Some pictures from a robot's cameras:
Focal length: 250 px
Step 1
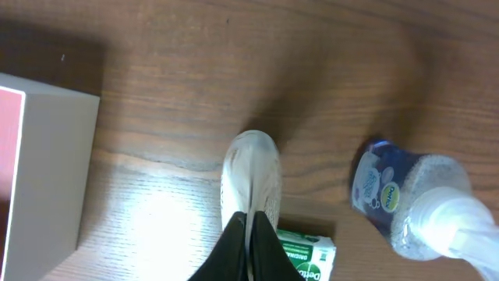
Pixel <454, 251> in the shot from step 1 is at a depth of 14.4 centimetres.
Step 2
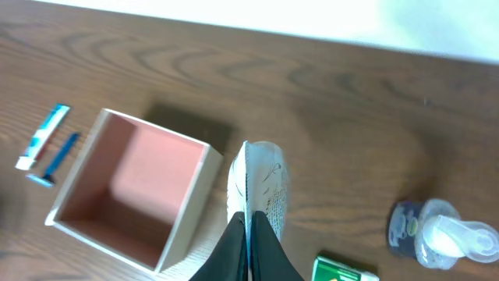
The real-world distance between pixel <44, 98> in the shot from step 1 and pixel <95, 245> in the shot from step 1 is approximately 18.7 centimetres.
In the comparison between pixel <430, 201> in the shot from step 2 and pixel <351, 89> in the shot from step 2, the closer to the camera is pixel <430, 201> in the shot from step 2.
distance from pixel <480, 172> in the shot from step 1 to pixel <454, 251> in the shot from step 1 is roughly 19.0 centimetres
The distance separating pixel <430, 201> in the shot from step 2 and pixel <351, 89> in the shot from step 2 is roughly 22.5 centimetres.
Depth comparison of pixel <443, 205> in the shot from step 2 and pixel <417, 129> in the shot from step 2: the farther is pixel <417, 129> in the shot from step 2.
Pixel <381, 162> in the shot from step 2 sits 41.5 centimetres from the camera.
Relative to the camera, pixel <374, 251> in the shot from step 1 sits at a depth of 28.8 centimetres.
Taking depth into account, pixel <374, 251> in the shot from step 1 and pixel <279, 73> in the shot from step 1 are 22.8 centimetres apart.
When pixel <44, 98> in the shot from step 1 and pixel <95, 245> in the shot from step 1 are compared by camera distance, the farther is pixel <95, 245> in the shot from step 1.
